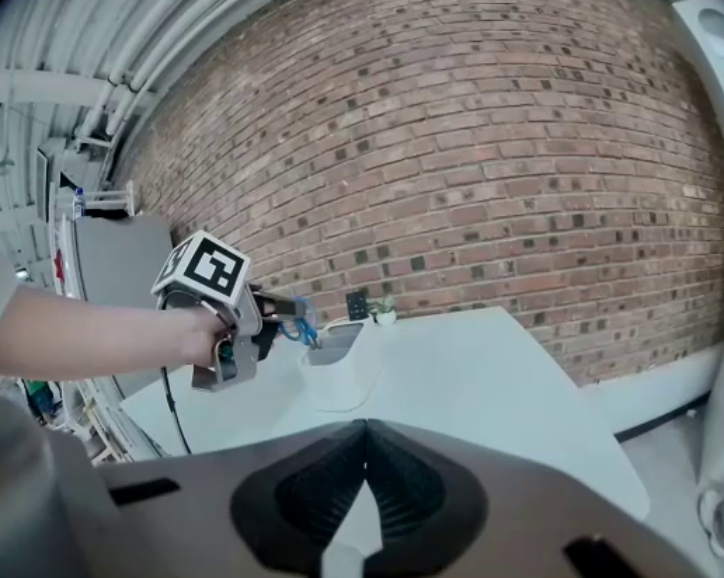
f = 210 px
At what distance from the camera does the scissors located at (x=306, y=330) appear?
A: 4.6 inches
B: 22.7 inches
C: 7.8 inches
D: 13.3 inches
D: 13.3 inches
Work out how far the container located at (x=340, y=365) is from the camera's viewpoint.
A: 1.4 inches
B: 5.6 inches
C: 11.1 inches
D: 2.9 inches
C: 11.1 inches
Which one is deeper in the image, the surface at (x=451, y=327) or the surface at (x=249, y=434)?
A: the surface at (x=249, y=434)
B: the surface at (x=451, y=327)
B: the surface at (x=451, y=327)
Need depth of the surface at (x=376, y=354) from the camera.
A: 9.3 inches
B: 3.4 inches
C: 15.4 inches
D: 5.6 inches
C: 15.4 inches
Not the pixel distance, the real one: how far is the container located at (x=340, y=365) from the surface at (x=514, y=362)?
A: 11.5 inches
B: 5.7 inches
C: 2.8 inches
A: 11.5 inches
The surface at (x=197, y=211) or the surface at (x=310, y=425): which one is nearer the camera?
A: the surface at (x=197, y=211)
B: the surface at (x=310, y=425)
B: the surface at (x=310, y=425)
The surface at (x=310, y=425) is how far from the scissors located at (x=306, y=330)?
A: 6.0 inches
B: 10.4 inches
A: 6.0 inches
